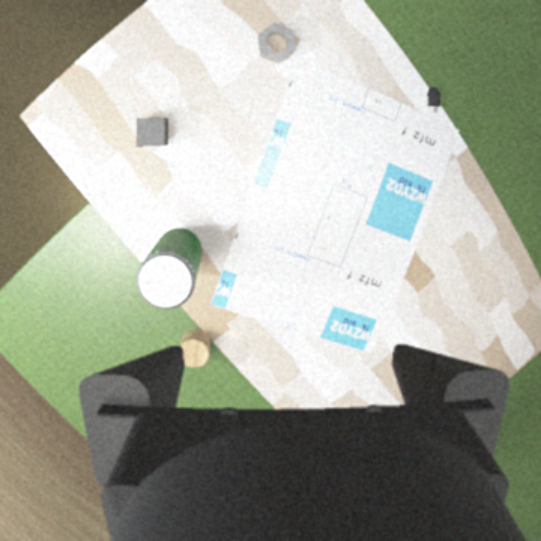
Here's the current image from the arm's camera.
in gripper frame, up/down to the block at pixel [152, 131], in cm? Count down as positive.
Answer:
-9.1
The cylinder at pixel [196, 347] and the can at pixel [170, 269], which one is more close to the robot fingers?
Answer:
can
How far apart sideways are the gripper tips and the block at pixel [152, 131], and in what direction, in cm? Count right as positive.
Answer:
-12.6
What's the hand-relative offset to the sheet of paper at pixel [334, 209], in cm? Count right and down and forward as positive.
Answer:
[7.1, -0.2, 39.2]
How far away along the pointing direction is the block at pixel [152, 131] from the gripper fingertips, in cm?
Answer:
34.6
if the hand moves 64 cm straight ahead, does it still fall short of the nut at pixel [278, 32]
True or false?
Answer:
False
